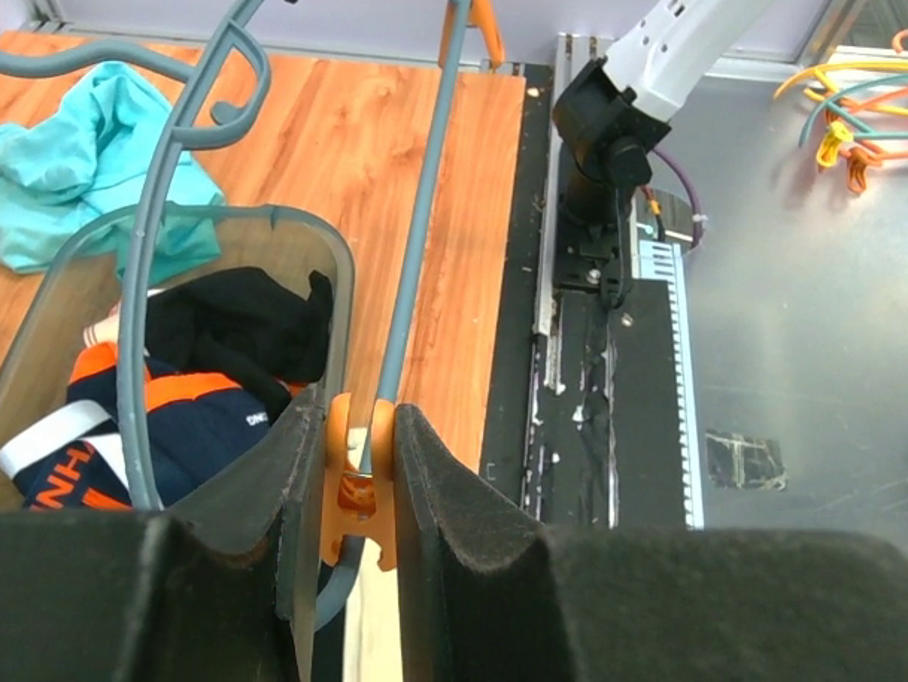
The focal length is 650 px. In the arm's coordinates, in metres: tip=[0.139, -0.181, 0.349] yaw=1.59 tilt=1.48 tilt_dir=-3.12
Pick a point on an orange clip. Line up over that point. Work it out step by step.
Orange clip: pixel (355, 494)
Where the gripper would land: (398, 646)
Offset right in the picture ≈ 0.000 m
Offset up in the picture ≈ -0.021 m (measured parallel to the ground, though from here the point appears above the landing spot)
Picture right, in the arm's axes = (cos(yaw), sin(yaw)) = (cos(1.59), sin(1.59)) = (-0.019, 1.000)
Picture up, in the arm's axes = (-sin(yaw), cos(yaw)) = (-1.000, -0.019)
Move = offset right × picture right + offset up × picture up = 0.000 × (-0.019, 1.000) + (-0.021) × (-1.000, -0.019) = (0.021, 0.000) m
Target = tip + move = (0.139, -0.181) + (0.021, 0.000) = (0.160, -0.181) m
Distance to move = √(0.021² + 0.000²) = 0.021 m
Already lined up (within 0.02 m)? 0.021 ≥ 0.02, so no
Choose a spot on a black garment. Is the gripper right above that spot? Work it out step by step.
Black garment: pixel (233, 327)
Where the gripper would land: (398, 646)
Offset right in the picture ≈ -0.117 m
Offset up in the picture ≈ 0.202 m
Picture right, in the arm's axes = (cos(yaw), sin(yaw)) = (cos(1.59), sin(1.59)) = (-0.019, 1.000)
Picture up, in the arm's axes = (-sin(yaw), cos(yaw)) = (-1.000, -0.019)
Move = offset right × picture right + offset up × picture up = -0.117 × (-0.019, 1.000) + 0.202 × (-1.000, -0.019) = (-0.200, -0.121) m
Target = tip + move = (0.139, -0.181) + (-0.200, -0.121) = (-0.061, -0.302) m
Distance to move = √((-0.200)² + (-0.121)²) = 0.234 m
Lined up (within 0.02 m)? 0.234 ≥ 0.02, so no
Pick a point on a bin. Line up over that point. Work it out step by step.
Bin: pixel (272, 238)
Where the gripper would land: (398, 646)
Offset right in the picture ≈ -0.103 m
Offset up in the picture ≈ 0.313 m
Picture right, in the arm's axes = (cos(yaw), sin(yaw)) = (cos(1.59), sin(1.59)) = (-0.019, 1.000)
Picture up, in the arm's axes = (-sin(yaw), cos(yaw)) = (-1.000, -0.019)
Move = offset right × picture right + offset up × picture up = -0.103 × (-0.019, 1.000) + 0.313 × (-1.000, -0.019) = (-0.311, -0.109) m
Target = tip + move = (0.139, -0.181) + (-0.311, -0.109) = (-0.172, -0.290) m
Distance to move = √((-0.311)² + (-0.109)²) = 0.330 m
Already lined up (within 0.02 m)? 0.330 ≥ 0.02, so no
